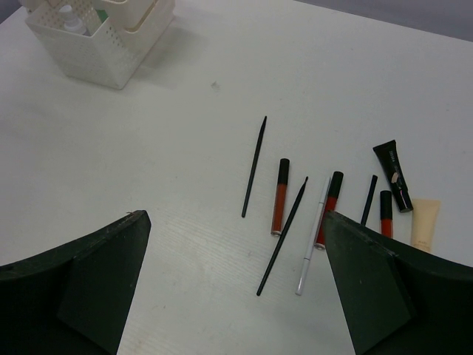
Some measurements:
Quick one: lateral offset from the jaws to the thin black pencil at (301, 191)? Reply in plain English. 8.5 cm right to line up with the thin black pencil at (301, 191).
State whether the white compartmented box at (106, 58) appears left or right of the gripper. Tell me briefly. Hmm, left.
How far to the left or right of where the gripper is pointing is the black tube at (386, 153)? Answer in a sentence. It's 20.0 cm right.
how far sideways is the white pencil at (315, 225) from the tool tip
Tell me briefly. Best guess: 9.9 cm right.
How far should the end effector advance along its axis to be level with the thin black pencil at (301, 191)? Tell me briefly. Approximately 14.9 cm.
